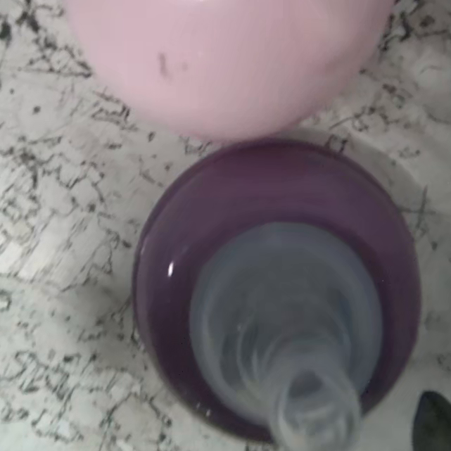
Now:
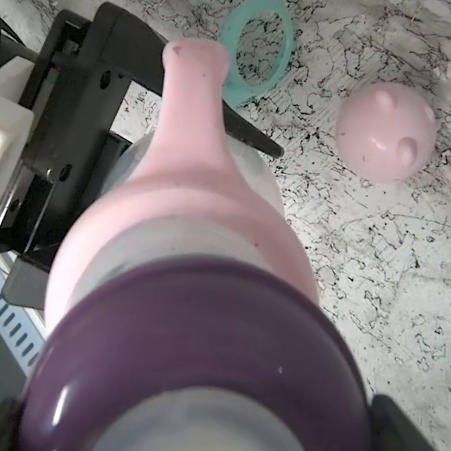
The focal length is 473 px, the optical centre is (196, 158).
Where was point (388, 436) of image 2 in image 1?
on the gripper
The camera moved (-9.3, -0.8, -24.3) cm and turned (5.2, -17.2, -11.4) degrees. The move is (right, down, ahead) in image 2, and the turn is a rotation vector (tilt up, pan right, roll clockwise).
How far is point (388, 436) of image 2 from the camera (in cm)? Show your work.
Same point in image 1: it moves with the camera, so can't triangulate
Depth by eye ≈ 7.7 cm
